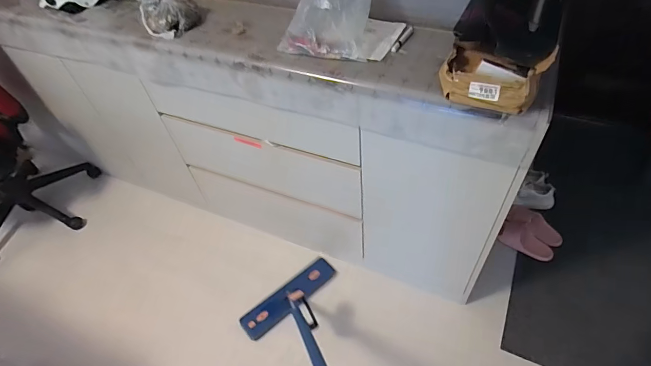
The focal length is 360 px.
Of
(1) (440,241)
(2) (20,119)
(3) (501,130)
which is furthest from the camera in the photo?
(2) (20,119)

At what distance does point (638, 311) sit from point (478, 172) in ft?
2.716

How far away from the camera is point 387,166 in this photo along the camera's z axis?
59.20 inches

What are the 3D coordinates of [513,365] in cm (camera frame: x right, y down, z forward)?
(66.2, 64.1, 122.8)

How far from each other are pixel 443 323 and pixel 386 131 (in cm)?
87.9

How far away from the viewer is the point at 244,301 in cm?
152.4

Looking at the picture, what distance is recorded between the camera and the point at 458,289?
4.522 ft

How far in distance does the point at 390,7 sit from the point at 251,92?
1.439ft

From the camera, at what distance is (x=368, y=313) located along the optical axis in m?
1.454

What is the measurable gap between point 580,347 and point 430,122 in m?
1.244

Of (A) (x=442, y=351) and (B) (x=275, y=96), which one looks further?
(A) (x=442, y=351)

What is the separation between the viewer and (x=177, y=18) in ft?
3.540

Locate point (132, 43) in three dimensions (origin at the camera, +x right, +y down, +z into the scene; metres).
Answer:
(-0.567, -0.409, 1.114)

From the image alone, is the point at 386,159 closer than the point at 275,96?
No

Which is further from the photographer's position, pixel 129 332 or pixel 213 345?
pixel 129 332

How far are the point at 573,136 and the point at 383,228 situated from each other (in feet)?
3.155

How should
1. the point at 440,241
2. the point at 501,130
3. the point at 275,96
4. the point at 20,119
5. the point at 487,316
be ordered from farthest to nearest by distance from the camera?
the point at 20,119 > the point at 440,241 > the point at 487,316 > the point at 275,96 > the point at 501,130

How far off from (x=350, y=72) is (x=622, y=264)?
1.408m

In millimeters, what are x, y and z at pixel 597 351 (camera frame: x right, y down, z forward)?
(1060, 654, 1346)

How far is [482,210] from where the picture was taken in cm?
133.8

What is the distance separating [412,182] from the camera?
4.846 feet

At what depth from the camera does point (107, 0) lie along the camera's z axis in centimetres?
132.1

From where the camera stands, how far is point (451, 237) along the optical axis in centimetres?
141.1
